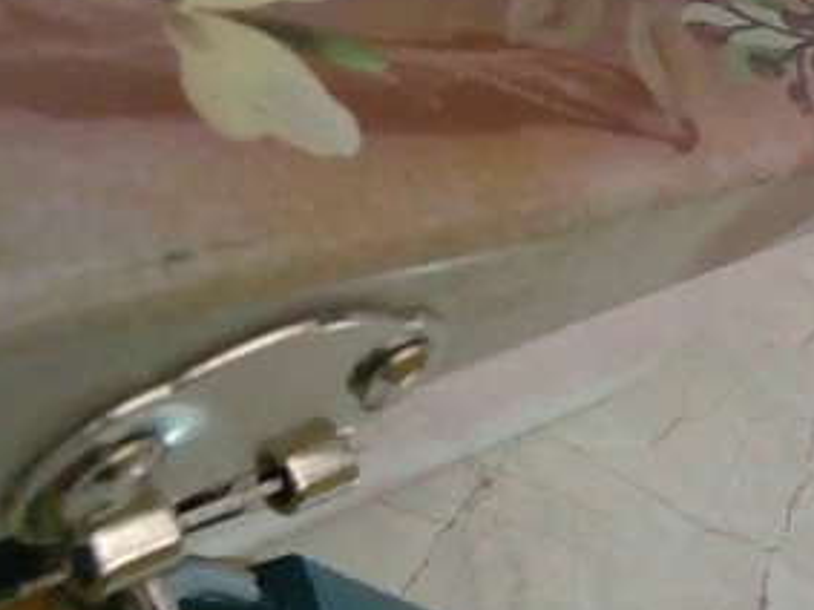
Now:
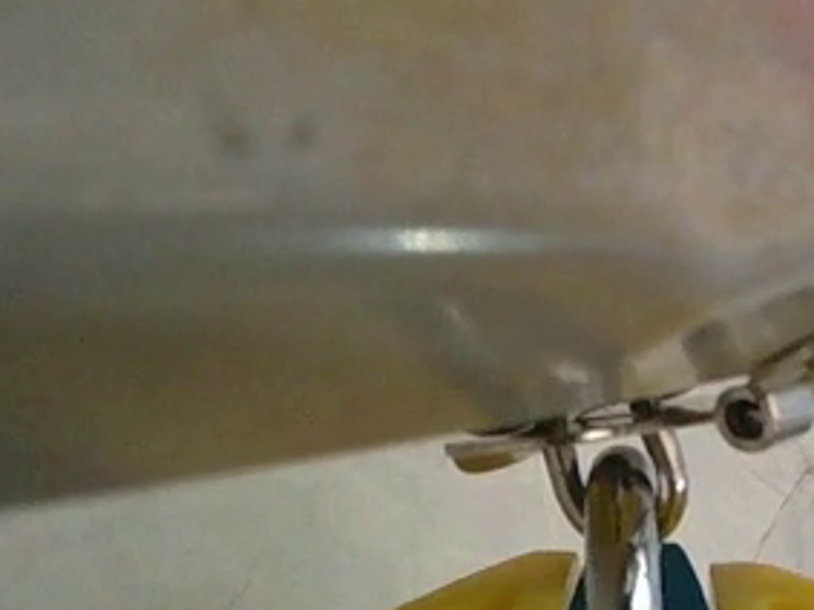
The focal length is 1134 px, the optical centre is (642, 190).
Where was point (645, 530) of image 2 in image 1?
moved
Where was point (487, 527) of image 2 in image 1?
out of view
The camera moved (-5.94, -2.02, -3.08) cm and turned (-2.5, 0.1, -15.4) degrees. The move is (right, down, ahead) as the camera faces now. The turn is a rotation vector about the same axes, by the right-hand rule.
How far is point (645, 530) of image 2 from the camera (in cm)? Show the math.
In image 1: it moved, so can't triangulate
Depth by eye ≈ 7.2 cm
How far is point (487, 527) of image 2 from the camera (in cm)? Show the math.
In image 1: out of view, so can't triangulate
Depth by eye ≈ 13.2 cm
